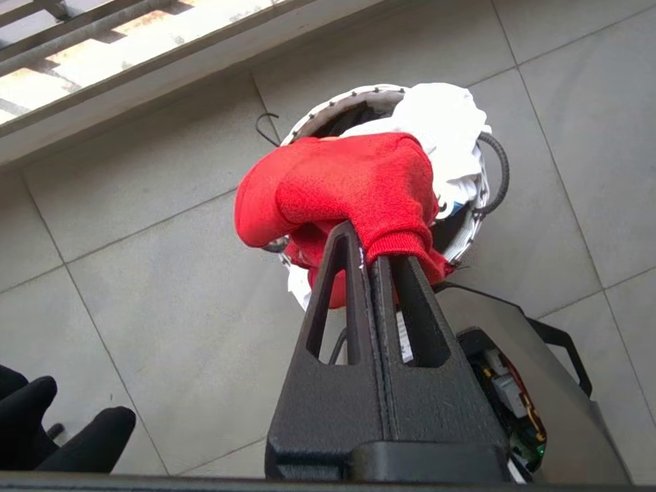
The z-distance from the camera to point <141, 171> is 1.14m.
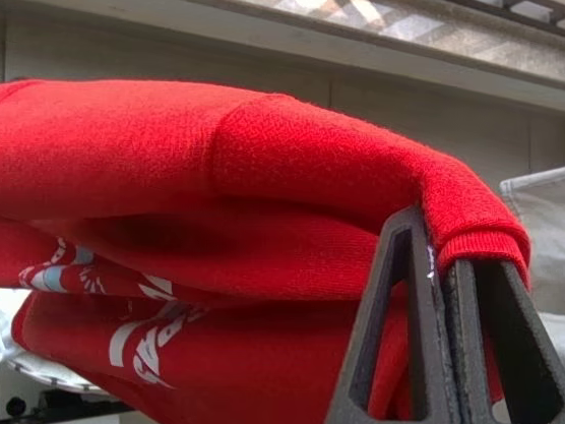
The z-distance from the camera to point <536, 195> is 0.99m.
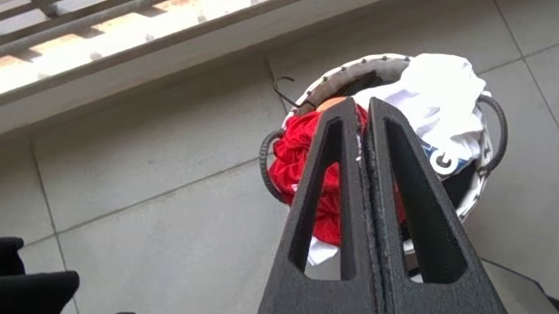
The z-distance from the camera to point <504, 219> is 1.32m.
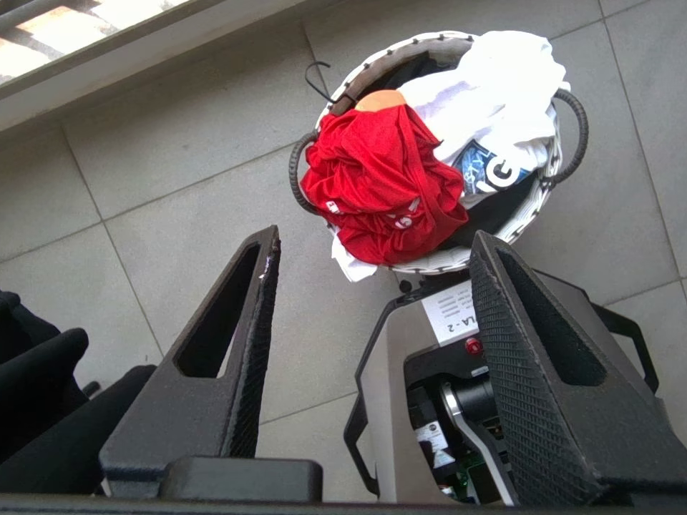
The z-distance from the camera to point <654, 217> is 1.09m.
